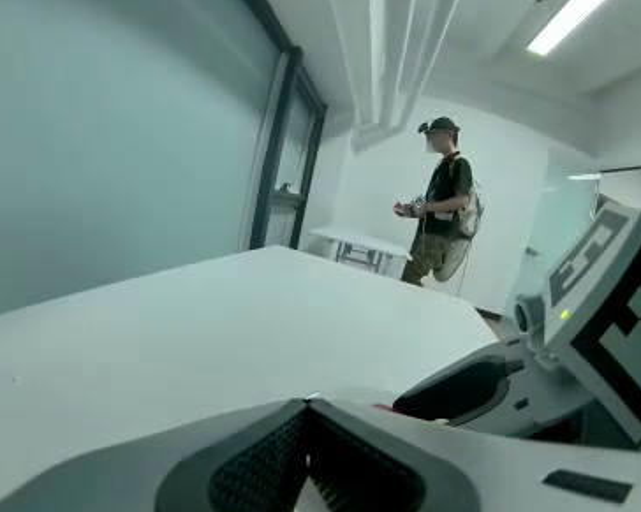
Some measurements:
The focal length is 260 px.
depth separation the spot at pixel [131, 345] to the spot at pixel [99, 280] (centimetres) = 42.5
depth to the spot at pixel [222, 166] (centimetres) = 113.9
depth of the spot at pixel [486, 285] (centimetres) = 306.4
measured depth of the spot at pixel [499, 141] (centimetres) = 277.7
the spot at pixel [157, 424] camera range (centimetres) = 14.7
